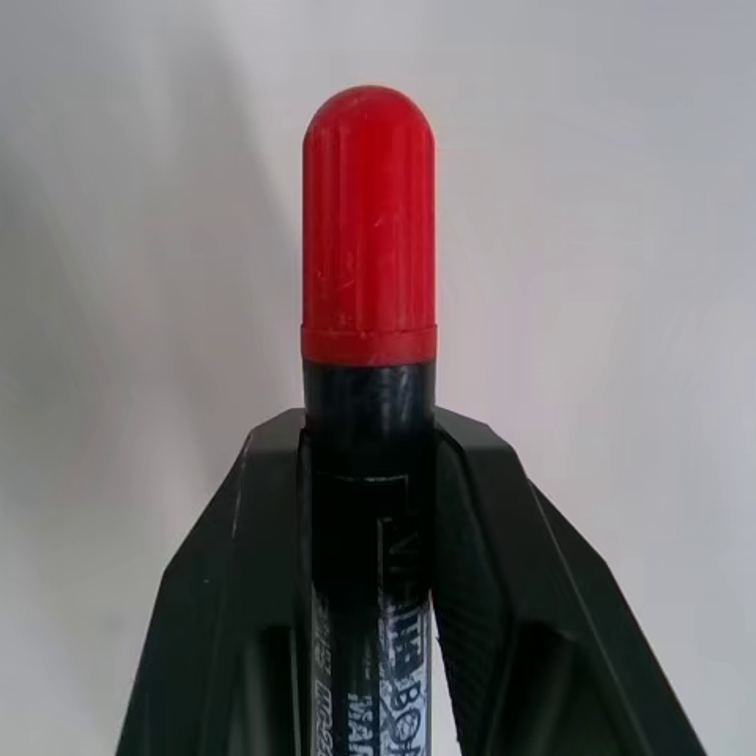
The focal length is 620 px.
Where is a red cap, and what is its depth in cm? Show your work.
Location: (370, 219)
Opposite edges: (369, 87), (369, 366)
Apparent size = 366 − 87 = 279 px
Physical size ≈ 3.3 cm
Distance from the camera = focal length × physical size / apparent size = 620 × 3.3 / 279 = 7.3 cm
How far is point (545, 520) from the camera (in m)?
0.07
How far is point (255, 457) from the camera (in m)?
0.08
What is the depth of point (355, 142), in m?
0.07
